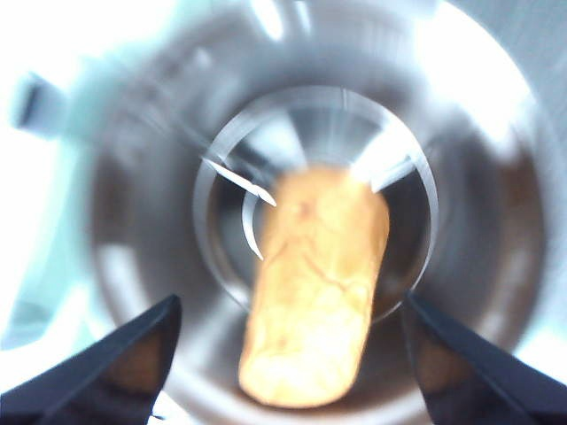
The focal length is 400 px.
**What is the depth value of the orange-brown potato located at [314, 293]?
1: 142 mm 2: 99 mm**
1

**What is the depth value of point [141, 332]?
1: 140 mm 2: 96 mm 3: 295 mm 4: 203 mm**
2

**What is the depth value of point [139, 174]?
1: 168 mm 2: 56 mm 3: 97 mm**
1

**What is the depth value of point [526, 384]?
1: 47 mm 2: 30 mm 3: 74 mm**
3

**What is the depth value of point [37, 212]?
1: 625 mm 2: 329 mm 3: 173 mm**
3

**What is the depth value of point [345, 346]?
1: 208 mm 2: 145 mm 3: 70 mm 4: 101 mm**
2

